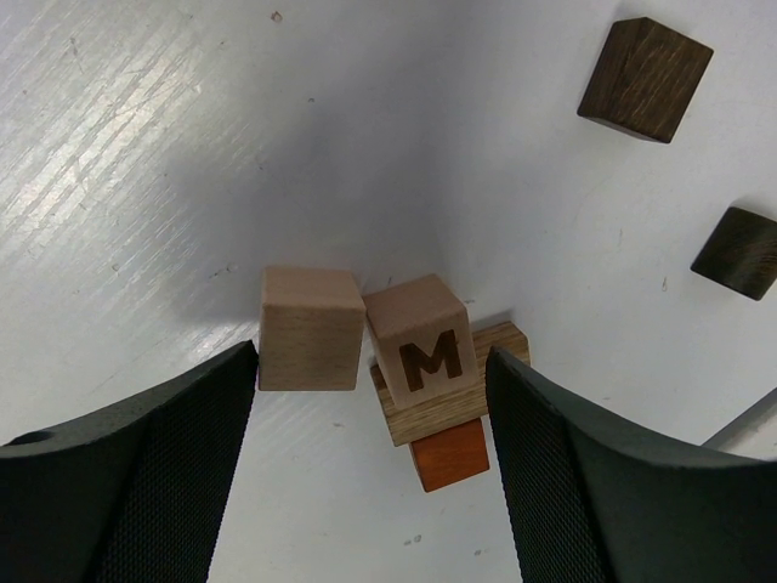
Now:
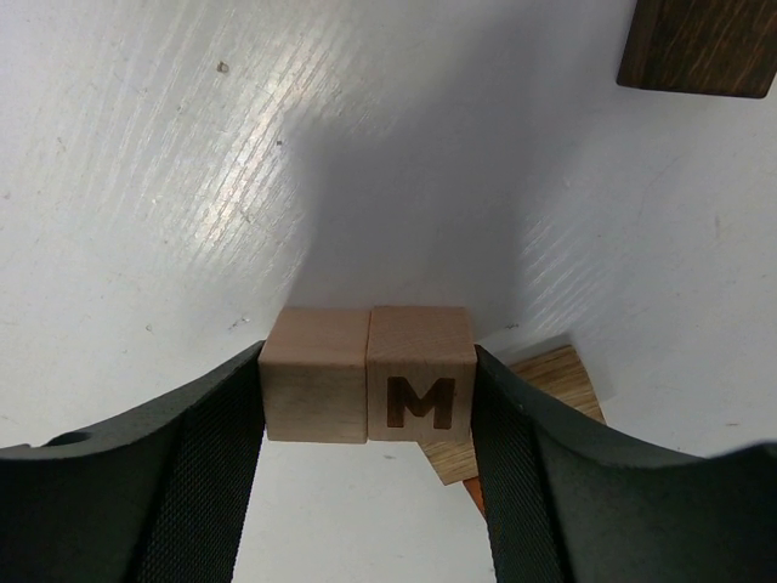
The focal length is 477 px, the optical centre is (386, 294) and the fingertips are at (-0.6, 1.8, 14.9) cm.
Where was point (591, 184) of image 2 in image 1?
[546, 187]
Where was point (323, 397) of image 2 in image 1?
[322, 341]
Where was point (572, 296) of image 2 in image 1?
[517, 280]
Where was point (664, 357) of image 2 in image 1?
[573, 338]
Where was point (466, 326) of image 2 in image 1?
[445, 286]
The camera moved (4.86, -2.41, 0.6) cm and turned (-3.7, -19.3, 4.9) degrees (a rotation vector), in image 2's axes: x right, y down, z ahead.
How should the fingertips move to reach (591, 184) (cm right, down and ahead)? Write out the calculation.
Same point in image 1: (546, 187)
Lens distortion: small
Corrected for the turn = (546, 187) rotated by (3.7, 19.3, -4.9) degrees = (748, 105)
Shift in x = 748 - 591 = 157 px
Pixels from centre = 748 - 386 = 362 px
Depth = (focal length * move right - pixels from centre * move ahead) / shift = (477 * 4.86 - 362 * 0.6) / 157 = (2318.22 - 217.2) / 157 = 2101.02 / 157 = 13.4 cm
Right of the camera = (x - centre x) * depth / focal length = (591 - 386) * 13.4 / 477 = 5.8 cm
Down from the camera = (y - centre y) * depth / focal length = (184 - 294) * 13.4 / 477 = -3.1 cm
Offset = (right, down, depth) - fingertips = (5.8, -3.1, 13.4) - (-0.6, 1.8, 14.9) = (6.4, -4.9, -1.5) cm
If I closed now, would that point be between the fingertips? no
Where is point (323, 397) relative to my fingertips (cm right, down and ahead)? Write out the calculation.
Same point in image 1: (322, 341)
Lens distortion: small
Corrected for the turn = (322, 341) rotated by (3.7, 19.3, -4.9) degrees = (487, 309)
Shift in x = 487 - 323 = 164 px
Pixels from centre = 487 - 386 = 101 px
Depth = (focal length * move right - pixels from centre * move ahead) / shift = (477 * 4.86 - 101 * 0.6) / 164 = (2318.22 - 60.6) / 164 = 2257.62 / 164 = 13.8 cm
Right of the camera = (x - centre x) * depth / focal length = (323 - 386) * 13.8 / 477 = -1.8 cm
Down from the camera = (y - centre y) * depth / focal length = (397 - 294) * 13.8 / 477 = 3.0 cm
Offset = (right, down, depth) - fingertips = (-1.8, 3.0, 13.8) - (-0.6, 1.8, 14.9) = (-1.2, 1.2, -1.1) cm
If I closed now, would that point be between the fingertips? yes
